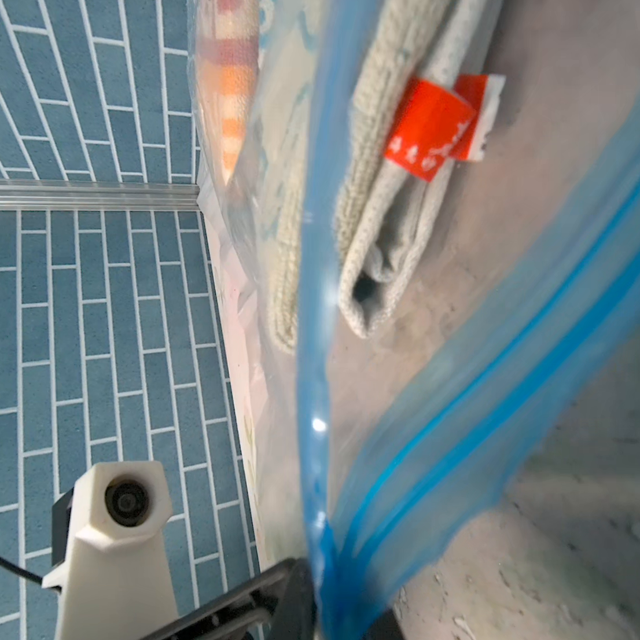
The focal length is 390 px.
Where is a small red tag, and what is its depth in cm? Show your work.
Location: (433, 121)
Edges: (396, 115), (455, 144)
Size in pixels = √((455 - 396)² + (144 - 115)²) = 66 px
Actual size ≈ 1.4 cm
Distance from the camera = focal length · actual size / size in pixels = 390 · 1.4 / 66 = 8.3 cm
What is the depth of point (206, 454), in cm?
61.3
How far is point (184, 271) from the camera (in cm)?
70.5
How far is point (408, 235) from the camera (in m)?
0.097
